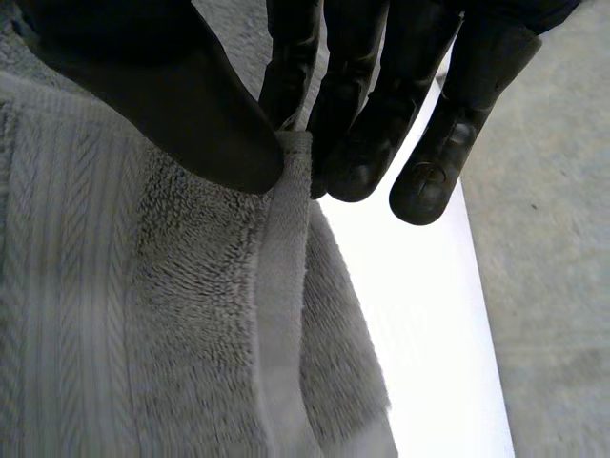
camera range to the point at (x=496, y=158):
66 centimeters.
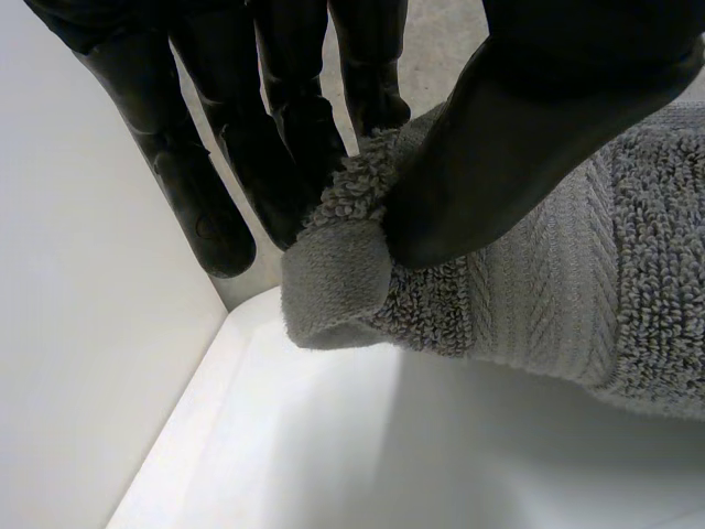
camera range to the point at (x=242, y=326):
55 centimeters.
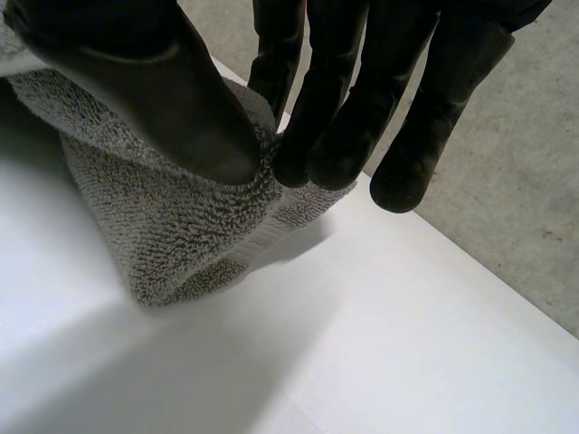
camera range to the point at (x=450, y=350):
32 centimeters.
